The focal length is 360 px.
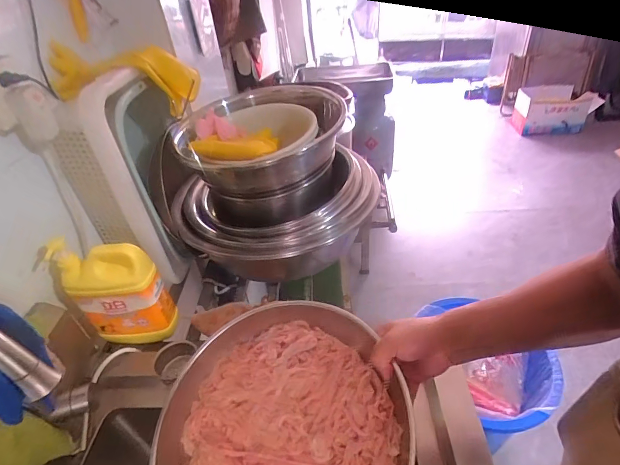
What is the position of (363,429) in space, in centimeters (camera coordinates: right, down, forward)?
(6.7, 24.6, 45.2)

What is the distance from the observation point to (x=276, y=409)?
50.7 cm

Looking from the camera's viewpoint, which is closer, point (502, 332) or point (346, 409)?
point (502, 332)

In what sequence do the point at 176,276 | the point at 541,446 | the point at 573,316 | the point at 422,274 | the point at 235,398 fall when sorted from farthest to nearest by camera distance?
1. the point at 422,274
2. the point at 541,446
3. the point at 176,276
4. the point at 235,398
5. the point at 573,316

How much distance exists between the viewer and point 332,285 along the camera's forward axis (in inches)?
40.36

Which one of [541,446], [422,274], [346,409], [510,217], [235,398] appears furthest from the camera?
[510,217]

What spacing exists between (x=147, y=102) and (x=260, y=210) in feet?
1.129

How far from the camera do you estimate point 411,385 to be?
466 mm

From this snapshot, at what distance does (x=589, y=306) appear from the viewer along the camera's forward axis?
410mm

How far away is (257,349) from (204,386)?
0.095 m

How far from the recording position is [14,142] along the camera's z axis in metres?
0.576

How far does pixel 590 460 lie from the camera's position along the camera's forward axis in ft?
0.768

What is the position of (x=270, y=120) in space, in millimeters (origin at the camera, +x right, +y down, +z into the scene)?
(-89, -256, 825)

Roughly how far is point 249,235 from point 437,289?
4.680 feet

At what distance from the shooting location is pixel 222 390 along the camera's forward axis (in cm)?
54.2

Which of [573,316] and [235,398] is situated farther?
[235,398]

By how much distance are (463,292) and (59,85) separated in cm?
183.3

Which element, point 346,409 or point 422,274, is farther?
point 422,274

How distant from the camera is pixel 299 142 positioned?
641 millimetres

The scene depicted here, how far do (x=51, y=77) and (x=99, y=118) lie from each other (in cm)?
22.3

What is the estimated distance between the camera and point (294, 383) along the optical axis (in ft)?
1.679

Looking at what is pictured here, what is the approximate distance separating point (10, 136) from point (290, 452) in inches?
24.79

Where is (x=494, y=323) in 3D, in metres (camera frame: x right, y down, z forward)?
(0.219, 0.108, 0.429)
